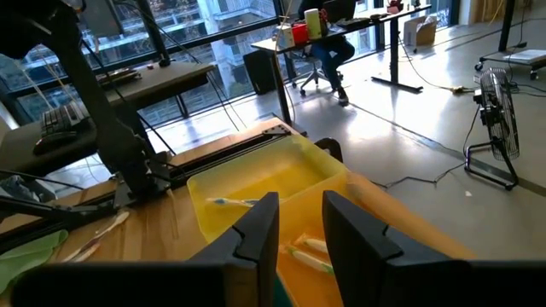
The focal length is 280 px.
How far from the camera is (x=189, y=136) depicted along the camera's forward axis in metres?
3.010

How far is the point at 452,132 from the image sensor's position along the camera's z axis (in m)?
2.098

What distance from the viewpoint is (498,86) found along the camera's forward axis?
1471mm

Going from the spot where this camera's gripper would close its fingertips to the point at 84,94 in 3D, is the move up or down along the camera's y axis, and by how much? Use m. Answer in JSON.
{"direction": "up", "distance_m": 0.126}

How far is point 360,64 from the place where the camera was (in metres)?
3.852

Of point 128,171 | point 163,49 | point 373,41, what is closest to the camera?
point 128,171

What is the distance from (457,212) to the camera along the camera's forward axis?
57.49 inches

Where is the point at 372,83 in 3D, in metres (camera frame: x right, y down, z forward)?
(1.135, -0.847, 3.335)

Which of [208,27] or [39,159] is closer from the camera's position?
[39,159]

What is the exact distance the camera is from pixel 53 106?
2.996m

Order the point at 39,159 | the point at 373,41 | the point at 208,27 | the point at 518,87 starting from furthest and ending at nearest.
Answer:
1. the point at 373,41
2. the point at 208,27
3. the point at 518,87
4. the point at 39,159

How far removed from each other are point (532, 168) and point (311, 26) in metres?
1.760

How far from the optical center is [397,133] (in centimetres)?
227.9

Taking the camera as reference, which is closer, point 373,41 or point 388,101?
point 388,101

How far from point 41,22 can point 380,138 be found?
2.202 meters

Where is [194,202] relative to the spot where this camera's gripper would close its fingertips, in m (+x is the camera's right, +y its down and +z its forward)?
(-0.159, 0.069, 0.378)

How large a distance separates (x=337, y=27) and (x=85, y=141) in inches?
84.66

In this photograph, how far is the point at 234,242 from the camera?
0.065 meters

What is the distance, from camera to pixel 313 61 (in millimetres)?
3508

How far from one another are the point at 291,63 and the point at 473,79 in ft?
6.739

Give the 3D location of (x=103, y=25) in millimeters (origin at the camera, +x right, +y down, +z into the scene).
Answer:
(-584, -428, 913)

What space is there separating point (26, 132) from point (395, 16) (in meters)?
2.715

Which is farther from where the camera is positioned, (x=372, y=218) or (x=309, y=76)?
(x=309, y=76)

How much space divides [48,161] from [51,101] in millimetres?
2843

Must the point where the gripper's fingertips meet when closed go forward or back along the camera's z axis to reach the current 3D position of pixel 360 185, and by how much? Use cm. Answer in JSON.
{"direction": "forward", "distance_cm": 33.0}

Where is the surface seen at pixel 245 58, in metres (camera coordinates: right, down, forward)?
(-0.408, -1.167, 3.399)

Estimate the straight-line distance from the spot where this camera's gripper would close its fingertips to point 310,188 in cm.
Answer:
32.6
